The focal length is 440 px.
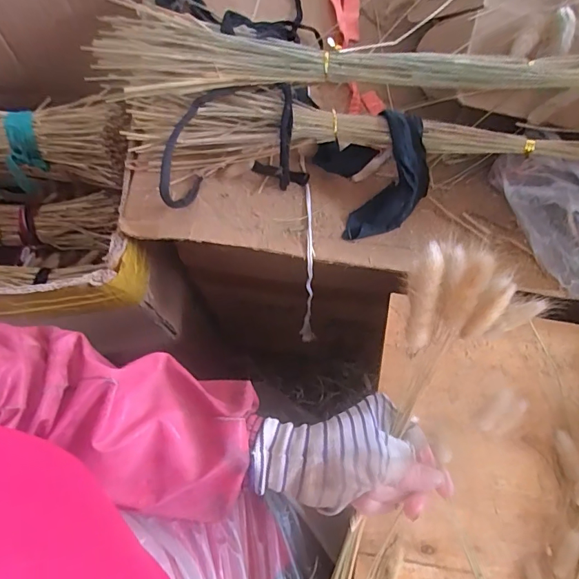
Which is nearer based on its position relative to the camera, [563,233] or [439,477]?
[439,477]

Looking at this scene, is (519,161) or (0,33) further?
(0,33)

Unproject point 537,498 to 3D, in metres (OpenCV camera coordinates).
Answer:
(0.207, 0.174, 0.344)

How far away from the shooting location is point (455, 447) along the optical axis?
0.368 metres

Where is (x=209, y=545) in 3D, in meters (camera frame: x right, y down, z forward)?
(-0.059, 0.191, 0.321)

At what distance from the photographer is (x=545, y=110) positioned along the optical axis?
370 mm

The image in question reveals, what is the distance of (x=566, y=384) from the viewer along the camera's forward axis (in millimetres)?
381

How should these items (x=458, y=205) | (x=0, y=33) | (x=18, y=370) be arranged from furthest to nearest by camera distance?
(x=0, y=33) > (x=458, y=205) > (x=18, y=370)

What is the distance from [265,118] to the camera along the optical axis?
0.386 metres

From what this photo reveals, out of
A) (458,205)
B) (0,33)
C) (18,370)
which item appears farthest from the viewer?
(0,33)

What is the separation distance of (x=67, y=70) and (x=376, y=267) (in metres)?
0.731

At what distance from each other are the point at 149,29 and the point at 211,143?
0.095 meters

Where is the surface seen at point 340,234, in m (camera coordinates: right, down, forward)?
(0.048, -0.050, 0.411)

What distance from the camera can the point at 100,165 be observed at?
1.849ft

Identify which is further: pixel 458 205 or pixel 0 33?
pixel 0 33

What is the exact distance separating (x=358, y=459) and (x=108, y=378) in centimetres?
16.9

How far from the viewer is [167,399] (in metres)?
0.312

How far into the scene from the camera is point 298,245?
1.324 feet

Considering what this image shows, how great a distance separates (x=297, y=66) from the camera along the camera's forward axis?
0.354m

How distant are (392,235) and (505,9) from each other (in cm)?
20.3

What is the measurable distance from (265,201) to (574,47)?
0.290 m

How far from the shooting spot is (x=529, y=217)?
0.394 metres

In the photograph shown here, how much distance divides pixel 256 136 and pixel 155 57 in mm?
96
